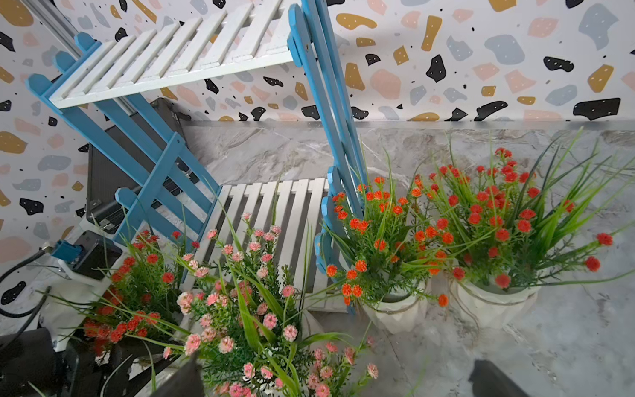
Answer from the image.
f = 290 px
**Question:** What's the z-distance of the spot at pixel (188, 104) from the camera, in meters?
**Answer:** 0.782 meters

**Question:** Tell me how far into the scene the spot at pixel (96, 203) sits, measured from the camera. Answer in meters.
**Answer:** 0.591 meters

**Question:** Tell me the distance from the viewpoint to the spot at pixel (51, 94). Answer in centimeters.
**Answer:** 30.8 centimeters

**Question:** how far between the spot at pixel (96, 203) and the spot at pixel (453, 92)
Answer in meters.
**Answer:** 0.699 meters

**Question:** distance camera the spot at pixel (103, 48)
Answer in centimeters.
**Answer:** 34.0 centimeters

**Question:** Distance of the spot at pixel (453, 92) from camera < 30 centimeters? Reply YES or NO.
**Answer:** NO

